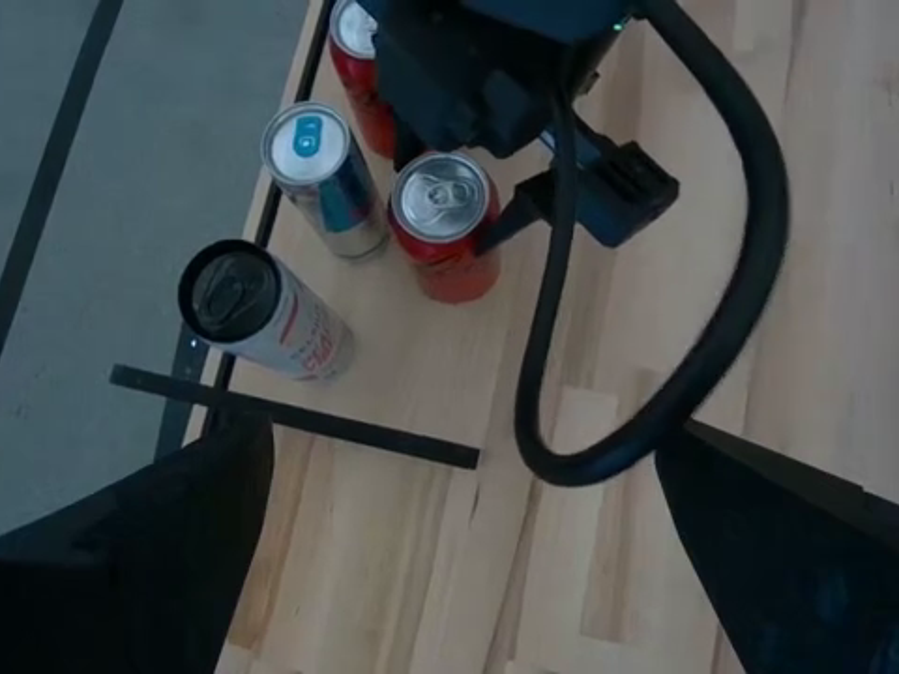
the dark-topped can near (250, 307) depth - 300 millimetres
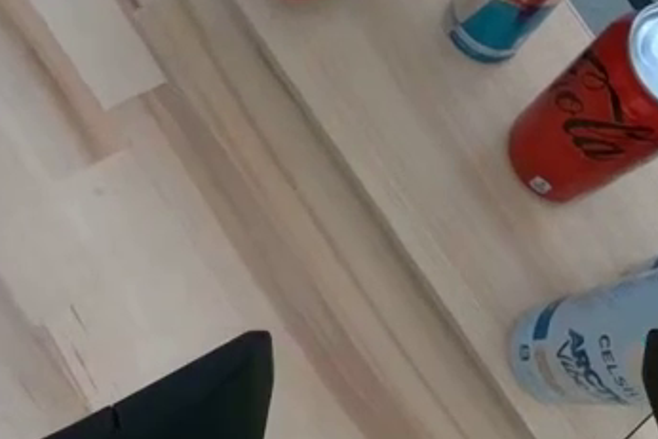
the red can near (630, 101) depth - 269 millimetres
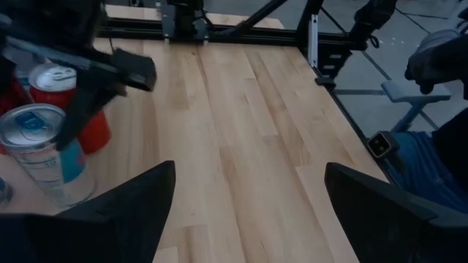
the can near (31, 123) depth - 211 millimetres
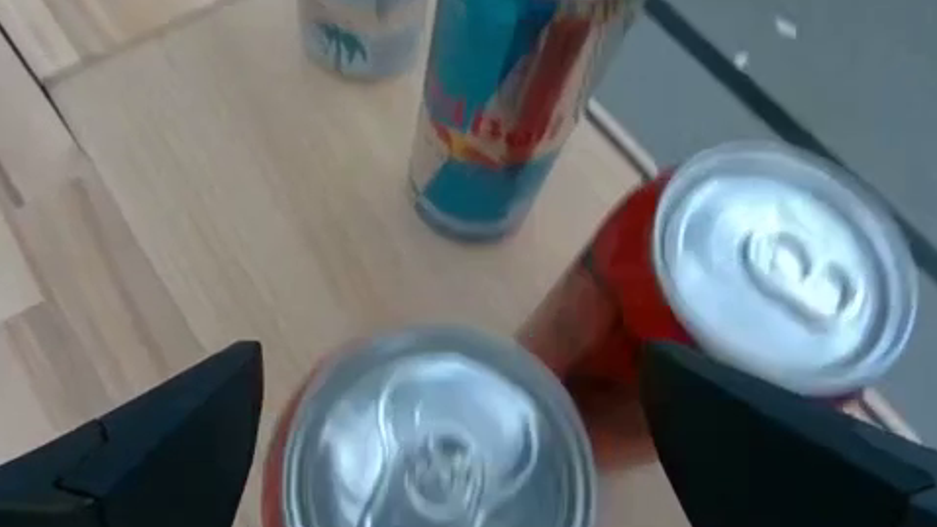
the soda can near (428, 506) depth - 106 millimetres
